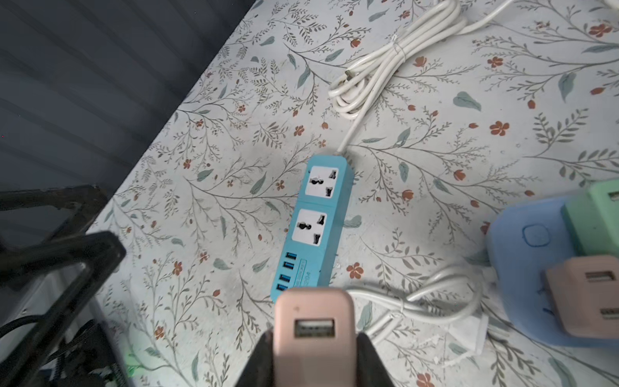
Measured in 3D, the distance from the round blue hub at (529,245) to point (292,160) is 26.4cm.
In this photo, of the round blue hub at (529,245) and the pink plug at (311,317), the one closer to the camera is the pink plug.
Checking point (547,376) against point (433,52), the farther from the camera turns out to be point (433,52).
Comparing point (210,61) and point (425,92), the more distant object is point (210,61).
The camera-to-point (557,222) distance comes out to 19.3cm.
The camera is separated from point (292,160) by 35.7cm.
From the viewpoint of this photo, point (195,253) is 36.8cm away.
